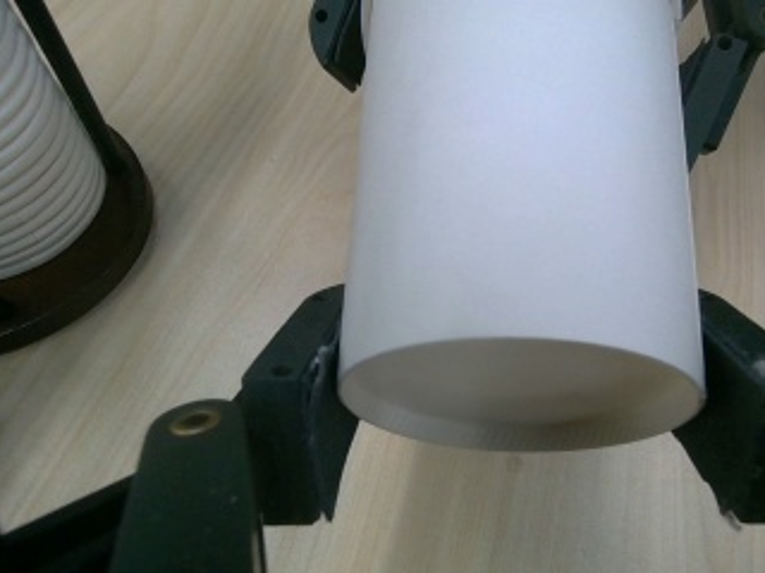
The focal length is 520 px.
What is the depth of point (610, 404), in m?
0.08
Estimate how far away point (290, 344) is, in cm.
7.7
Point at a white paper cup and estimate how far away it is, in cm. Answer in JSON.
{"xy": [515, 216], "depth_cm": 6.2}
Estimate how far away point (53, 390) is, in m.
0.17
